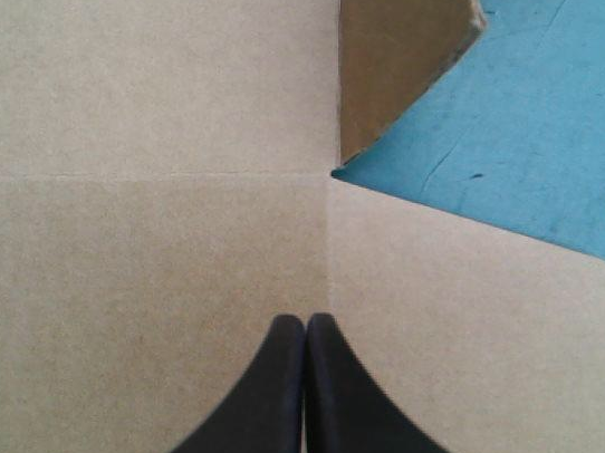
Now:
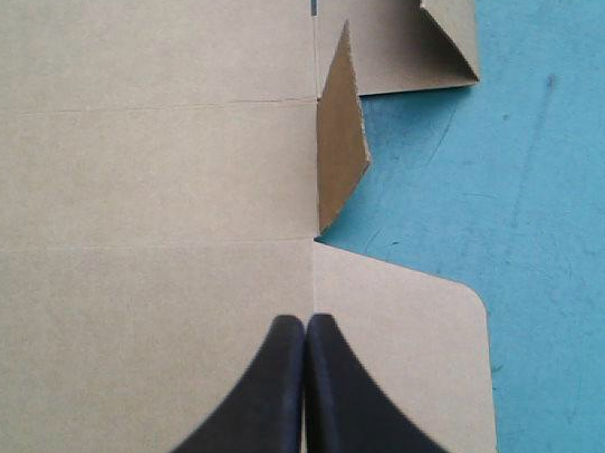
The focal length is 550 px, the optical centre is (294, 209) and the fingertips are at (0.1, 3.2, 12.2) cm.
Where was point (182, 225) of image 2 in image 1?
[96, 141]
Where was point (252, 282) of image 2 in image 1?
[222, 247]
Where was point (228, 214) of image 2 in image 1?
[176, 122]
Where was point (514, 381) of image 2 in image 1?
out of view
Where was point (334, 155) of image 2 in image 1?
[378, 11]
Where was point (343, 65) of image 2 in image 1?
out of view
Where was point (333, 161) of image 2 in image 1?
[375, 23]
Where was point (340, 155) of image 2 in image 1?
[394, 11]
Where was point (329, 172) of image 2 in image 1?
[366, 47]
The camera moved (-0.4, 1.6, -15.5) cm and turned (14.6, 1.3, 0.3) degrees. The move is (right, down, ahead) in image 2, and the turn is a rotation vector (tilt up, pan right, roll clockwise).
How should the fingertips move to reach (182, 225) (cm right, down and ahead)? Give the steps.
In image 1: (96, 141)
Lens distortion: small
Corrected for the turn = (96, 141) rotated by (-14.6, -1.3, -0.3) degrees = (81, 283)
Parallax in x = 81 - 182 = -101 px
Pixels from centre = 81 - 294 = -213 px
Depth = (focal length * move right - pixels from centre * move ahead) / parallax = (550 * (-0.4) - (-213) * (-15.5)) / (-101) = (-220 - 3301.5) / (-101) = -3521.5 / (-101) = 34.9 cm
Right of the camera = (x - centre x) * depth / focal length = (182 - 294) * 34.9 / 550 = -7.1 cm
Down from the camera = (y - centre y) * depth / focal length = (225 - 209) * 34.9 / 550 = 1.0 cm
Offset = (right, down, depth) - fingertips = (-7.1, 1.0, 34.9) - (0.1, 3.2, 12.2) = (-7.2, -2.2, 22.7) cm
Is that point where the fingertips would close? no
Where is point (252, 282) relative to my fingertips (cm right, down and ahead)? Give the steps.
In image 1: (222, 247)
Lens distortion: small
Corrected for the turn = (222, 247) rotated by (-14.6, -1.3, -0.3) degrees = (206, 394)
Parallax in y = 394 - 282 = 112 px
Pixels from centre = 394 - 209 = 185 px
Depth = (focal length * move down - pixels from centre * move ahead) / parallax = (550 * 1.6 - 185 * (-15.5)) / 112 = (880 - (-2867.5)) / 112 = 3747.5 / 112 = 33.5 cm
Right of the camera = (x - centre x) * depth / focal length = (252 - 294) * 33.5 / 550 = -2.6 cm
Down from the camera = (y - centre y) * depth / focal length = (282 - 209) * 33.5 / 550 = 4.4 cm
Offset = (right, down, depth) - fingertips = (-2.6, 4.4, 33.5) - (0.1, 3.2, 12.2) = (-2.7, 1.2, 21.3) cm
Is that point where the fingertips would close? no
